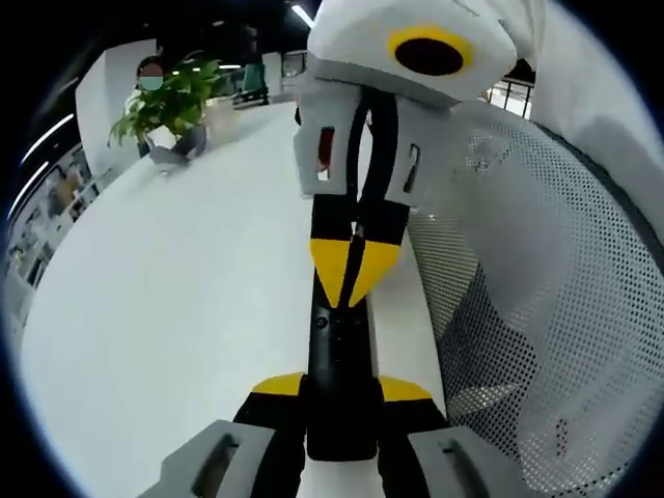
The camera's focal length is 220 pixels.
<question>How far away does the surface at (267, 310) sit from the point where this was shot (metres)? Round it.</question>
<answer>It's roughly 0.16 metres from the lens.</answer>
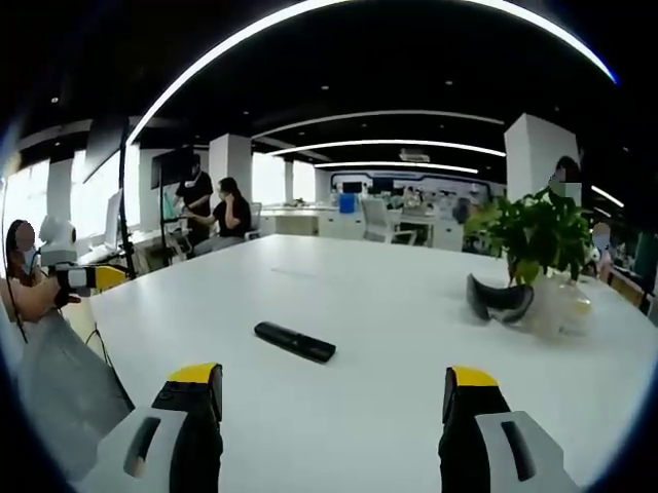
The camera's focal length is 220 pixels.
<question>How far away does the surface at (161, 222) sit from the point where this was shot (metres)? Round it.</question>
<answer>It's roughly 1.49 metres from the lens.</answer>
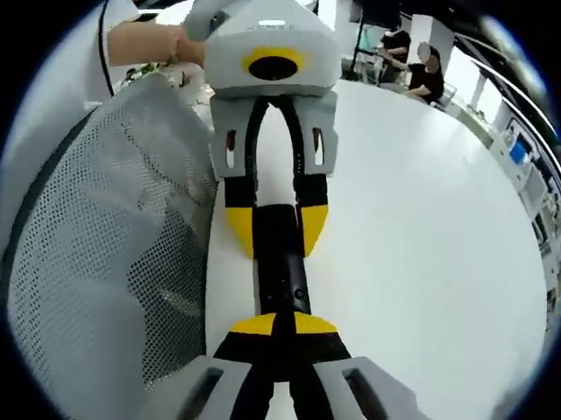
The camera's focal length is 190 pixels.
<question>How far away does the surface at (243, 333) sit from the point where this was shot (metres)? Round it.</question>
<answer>It's roughly 0.08 metres from the lens.</answer>
